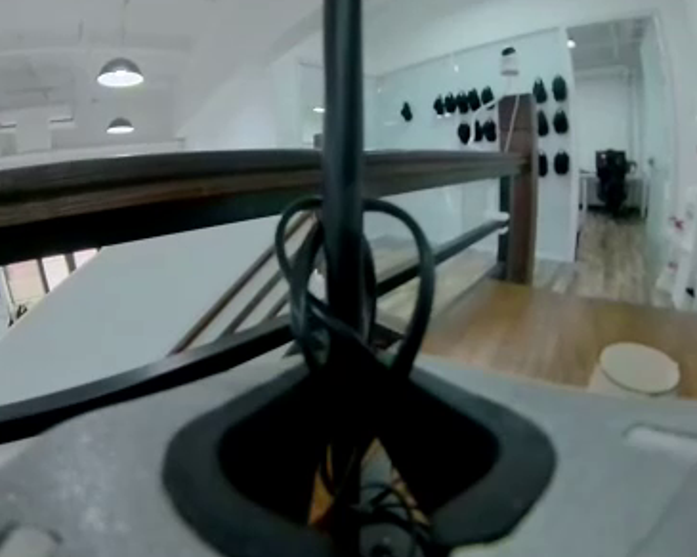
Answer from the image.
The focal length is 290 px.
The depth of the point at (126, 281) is 1.44 meters.
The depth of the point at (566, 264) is 2.79 meters.
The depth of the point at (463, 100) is 2.88 meters.
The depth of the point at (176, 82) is 4.42 meters.
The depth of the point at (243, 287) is 1.89 meters.
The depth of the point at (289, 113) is 2.82 meters.
